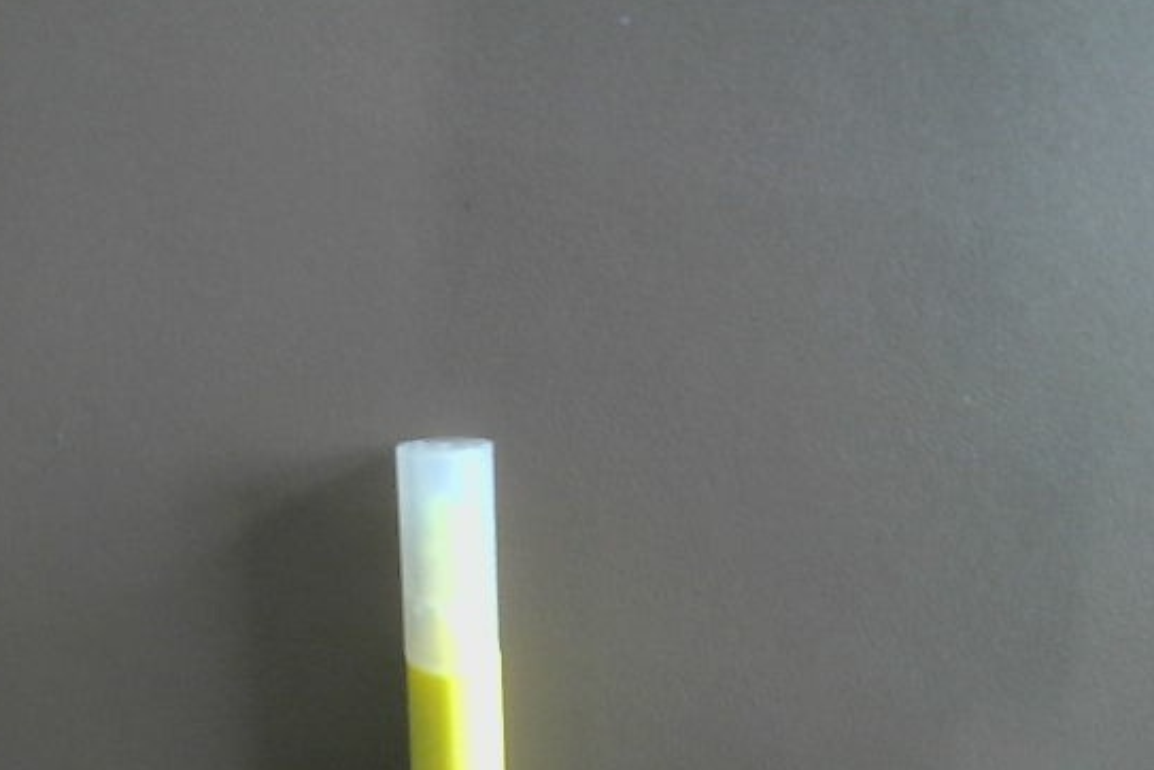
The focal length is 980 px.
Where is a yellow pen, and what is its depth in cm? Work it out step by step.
Location: (445, 477)
Opposite edges: (408, 702), (501, 698)
Size in the image = sqrt((501 - 408)^2 + (702 - 698)^2) = 93 px
Physical size: about 1.5 cm
Distance from the camera = focal length * physical size / size in the image = 980 * 1.5 / 93 = 15.8 cm
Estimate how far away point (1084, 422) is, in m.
0.165
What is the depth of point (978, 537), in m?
0.167
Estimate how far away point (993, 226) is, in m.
0.161
